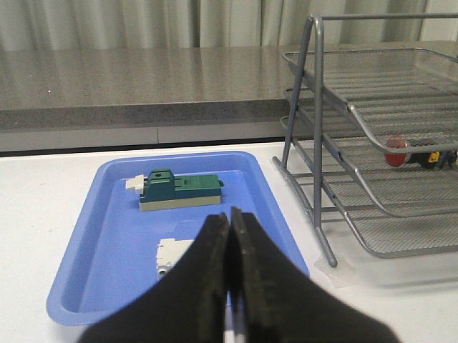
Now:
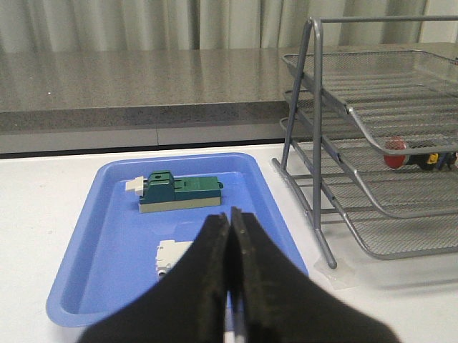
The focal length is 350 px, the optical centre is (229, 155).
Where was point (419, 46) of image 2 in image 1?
[420, 44]
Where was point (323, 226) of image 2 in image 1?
[323, 224]
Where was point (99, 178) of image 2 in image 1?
[99, 176]
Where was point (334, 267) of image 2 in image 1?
[335, 266]
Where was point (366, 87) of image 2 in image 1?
[366, 85]
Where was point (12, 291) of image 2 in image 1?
[12, 290]
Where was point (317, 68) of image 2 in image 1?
[318, 66]
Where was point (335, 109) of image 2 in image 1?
[336, 107]
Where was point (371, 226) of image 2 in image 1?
[371, 225]
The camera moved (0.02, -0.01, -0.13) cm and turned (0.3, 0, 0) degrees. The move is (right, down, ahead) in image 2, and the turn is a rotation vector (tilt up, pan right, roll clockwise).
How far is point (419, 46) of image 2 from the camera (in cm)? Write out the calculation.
In image 1: (420, 44)
Lens distortion: small
With the camera's turn undone = (420, 44) rotated by (-0.3, 0, 0) degrees = (420, 46)
Disparity in x = 420 − 419 = 1 px, too small to triangulate
Estimated depth ≈ 114.7 cm
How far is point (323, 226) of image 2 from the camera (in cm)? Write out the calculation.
In image 1: (323, 224)
Lens distortion: small
With the camera's turn undone = (323, 224) rotated by (-0.3, 0, 0) degrees = (323, 226)
Disparity in x = 323 − 323 = 0 px, too small to triangulate
Estimated depth ≈ 49.3 cm
